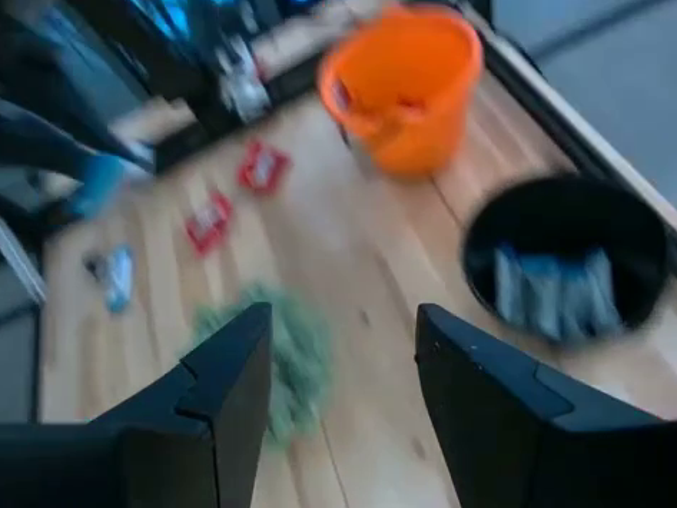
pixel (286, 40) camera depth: 0.792 m
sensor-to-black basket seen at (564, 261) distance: 0.458 m
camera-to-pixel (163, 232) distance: 0.673 m
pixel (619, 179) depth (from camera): 0.477 m
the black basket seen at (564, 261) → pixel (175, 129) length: 0.609 m
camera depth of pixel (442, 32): 0.507 m
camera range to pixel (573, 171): 0.513 m
